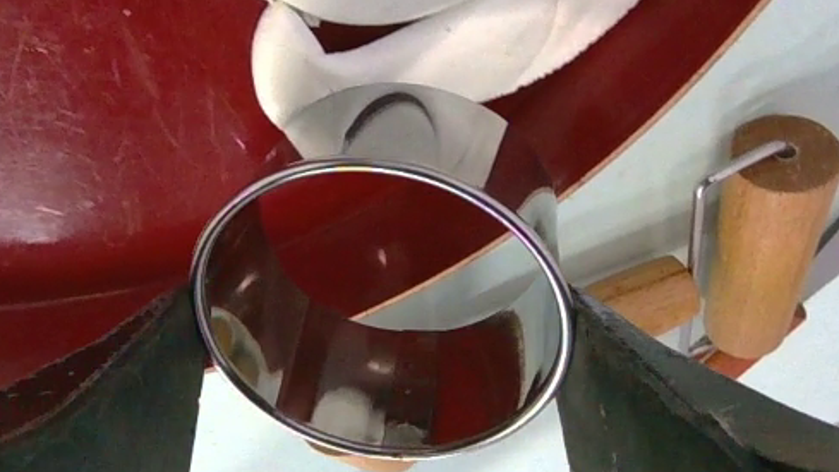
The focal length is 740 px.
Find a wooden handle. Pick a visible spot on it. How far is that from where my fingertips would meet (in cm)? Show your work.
Where the fingertips would meet: at (382, 298), depth ~ 14.9 cm
Wooden handle: at (776, 201), depth ~ 20.2 cm
Ahead = object depth - fingertip depth = 20.2 - 14.9 = 5.3 cm
Right of the fingertips ~ 10.8 cm
Down from the fingertips ~ -2.0 cm
Total distance = sqrt(ahead**2 + right**2 + down**2) = sqrt(5.3**2 + 10.8**2 + (-2.0)**2) = 12.2 cm
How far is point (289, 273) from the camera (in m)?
0.17
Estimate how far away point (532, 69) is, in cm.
15.8
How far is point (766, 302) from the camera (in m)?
0.24
